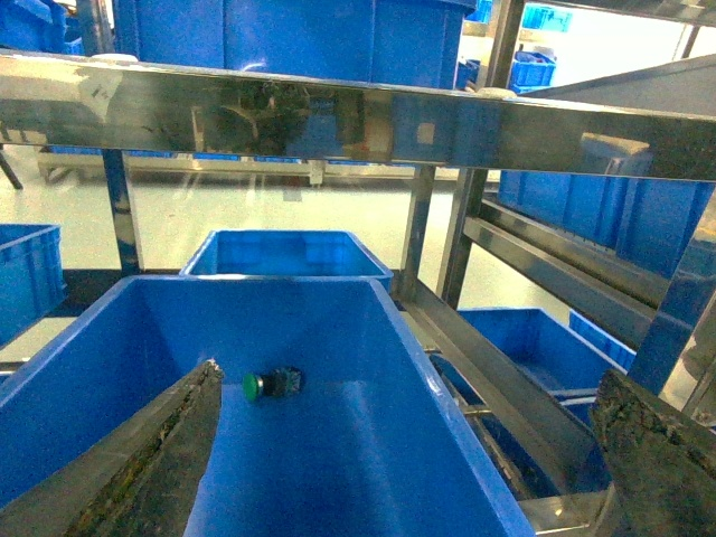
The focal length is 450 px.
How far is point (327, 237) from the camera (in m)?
1.075
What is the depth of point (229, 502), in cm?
46.7
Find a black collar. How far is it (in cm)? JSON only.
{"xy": [271, 384], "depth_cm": 61.9}
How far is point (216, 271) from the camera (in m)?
1.029
